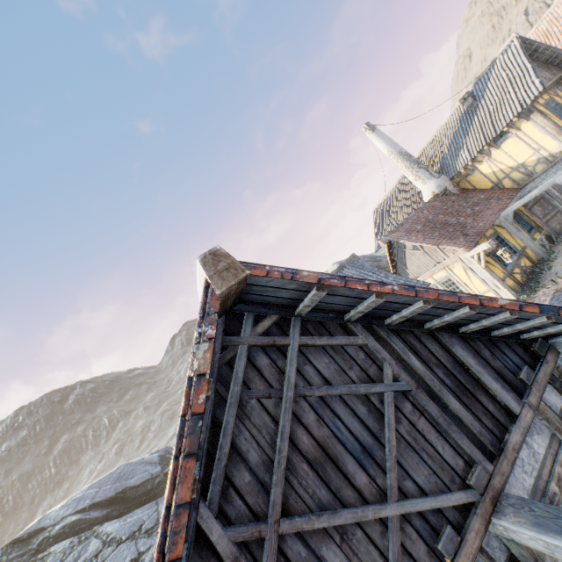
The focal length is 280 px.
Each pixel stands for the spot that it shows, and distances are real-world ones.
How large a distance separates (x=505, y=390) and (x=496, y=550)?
1.40 meters

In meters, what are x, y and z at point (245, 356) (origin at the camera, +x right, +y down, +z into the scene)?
(-0.31, 0.66, 2.45)

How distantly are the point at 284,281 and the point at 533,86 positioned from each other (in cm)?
1725

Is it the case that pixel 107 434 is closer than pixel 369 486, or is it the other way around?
pixel 369 486

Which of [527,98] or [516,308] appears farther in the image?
[527,98]

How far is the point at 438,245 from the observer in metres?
12.7

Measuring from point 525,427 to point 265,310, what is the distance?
9.23 feet

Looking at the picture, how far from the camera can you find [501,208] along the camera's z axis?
1369 centimetres

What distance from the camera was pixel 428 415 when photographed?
8.67 ft

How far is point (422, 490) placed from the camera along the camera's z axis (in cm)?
236

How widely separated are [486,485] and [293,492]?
1734mm

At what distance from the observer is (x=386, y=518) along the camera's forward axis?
7.25ft

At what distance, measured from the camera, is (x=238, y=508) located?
6.63 ft

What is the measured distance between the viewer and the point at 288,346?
2607 millimetres

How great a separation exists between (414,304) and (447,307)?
0.34 metres

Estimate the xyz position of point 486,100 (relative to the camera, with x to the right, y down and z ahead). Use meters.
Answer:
(10.94, -9.63, 14.99)

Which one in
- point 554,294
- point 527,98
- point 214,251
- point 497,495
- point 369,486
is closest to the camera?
point 214,251

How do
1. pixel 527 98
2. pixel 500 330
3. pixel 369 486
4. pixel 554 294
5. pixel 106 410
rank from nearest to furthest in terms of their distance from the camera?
pixel 369 486, pixel 500 330, pixel 554 294, pixel 527 98, pixel 106 410

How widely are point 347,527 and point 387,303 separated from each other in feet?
5.80

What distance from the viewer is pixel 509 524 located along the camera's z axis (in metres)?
2.20

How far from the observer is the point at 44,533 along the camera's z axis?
49.5ft

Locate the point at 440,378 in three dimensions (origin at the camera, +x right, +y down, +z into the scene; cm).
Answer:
(161, 99, 284)

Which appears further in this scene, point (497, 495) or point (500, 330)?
point (500, 330)
